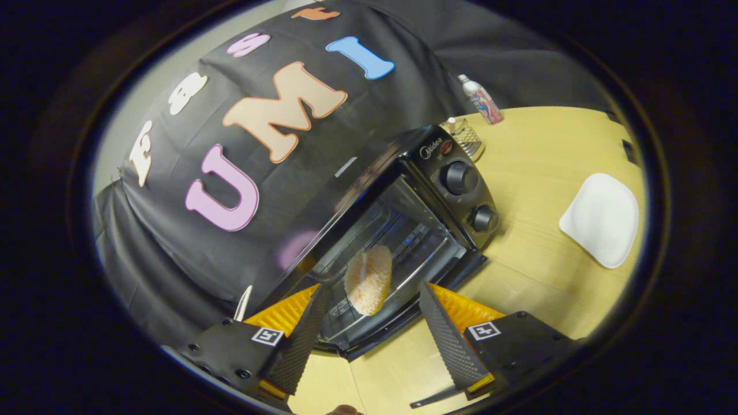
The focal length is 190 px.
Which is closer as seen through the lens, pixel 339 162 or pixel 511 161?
pixel 511 161

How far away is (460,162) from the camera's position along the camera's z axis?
0.157 metres

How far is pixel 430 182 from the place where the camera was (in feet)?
0.513

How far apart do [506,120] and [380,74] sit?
0.480 metres

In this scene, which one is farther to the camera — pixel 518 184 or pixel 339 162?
pixel 339 162

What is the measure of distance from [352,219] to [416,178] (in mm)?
66

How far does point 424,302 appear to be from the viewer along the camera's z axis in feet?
0.425

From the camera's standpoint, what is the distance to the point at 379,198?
0.503 feet

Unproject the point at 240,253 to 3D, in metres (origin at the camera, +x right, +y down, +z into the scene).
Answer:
(-0.507, 0.167, 0.576)

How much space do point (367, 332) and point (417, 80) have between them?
0.890m

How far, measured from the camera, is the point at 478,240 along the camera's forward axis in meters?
0.205

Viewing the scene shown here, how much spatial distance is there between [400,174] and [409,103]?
2.066 ft

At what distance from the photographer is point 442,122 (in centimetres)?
64.9

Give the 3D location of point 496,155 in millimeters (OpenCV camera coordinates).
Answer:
(277, -154, 338)

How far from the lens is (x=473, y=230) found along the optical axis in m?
0.195

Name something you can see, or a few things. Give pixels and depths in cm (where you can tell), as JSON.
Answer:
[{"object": "pink label", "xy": [481, 99], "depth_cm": 35.6}, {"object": "small wire basket", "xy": [466, 139]}, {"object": "black toaster oven", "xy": [461, 178], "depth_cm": 15.3}, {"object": "white square plate", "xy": [602, 219]}, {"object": "wooden table", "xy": [542, 150]}]

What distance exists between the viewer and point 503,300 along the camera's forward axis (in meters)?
0.160

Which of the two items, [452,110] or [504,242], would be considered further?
[452,110]
